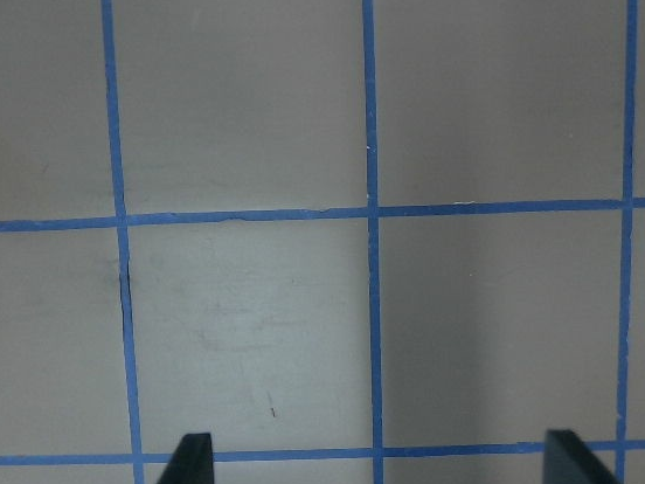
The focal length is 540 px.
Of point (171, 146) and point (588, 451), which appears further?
point (171, 146)

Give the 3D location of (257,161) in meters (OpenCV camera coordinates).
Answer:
(-0.061, -0.076, 0.515)

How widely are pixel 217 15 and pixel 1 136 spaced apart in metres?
0.23

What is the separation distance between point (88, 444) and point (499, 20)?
571 millimetres

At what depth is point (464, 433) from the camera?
531mm

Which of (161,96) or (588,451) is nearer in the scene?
(588,451)

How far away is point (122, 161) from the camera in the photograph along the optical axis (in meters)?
0.52

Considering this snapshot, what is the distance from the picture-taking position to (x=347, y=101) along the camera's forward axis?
50.7 cm

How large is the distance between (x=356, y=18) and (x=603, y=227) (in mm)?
305

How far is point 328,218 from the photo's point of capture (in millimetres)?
517

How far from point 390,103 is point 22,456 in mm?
505

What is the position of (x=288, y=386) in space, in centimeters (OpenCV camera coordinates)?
(-3.4, 14.2, 53.3)

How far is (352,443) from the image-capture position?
53.6 cm

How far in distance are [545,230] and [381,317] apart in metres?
0.18

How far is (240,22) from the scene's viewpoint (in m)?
0.50

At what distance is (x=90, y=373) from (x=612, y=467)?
1.729 ft

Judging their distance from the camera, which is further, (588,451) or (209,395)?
(209,395)

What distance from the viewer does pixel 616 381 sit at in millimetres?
522

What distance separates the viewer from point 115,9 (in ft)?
1.66

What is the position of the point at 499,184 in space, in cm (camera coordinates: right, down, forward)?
(16.8, -5.5, 50.9)

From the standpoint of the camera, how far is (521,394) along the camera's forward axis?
52.6cm
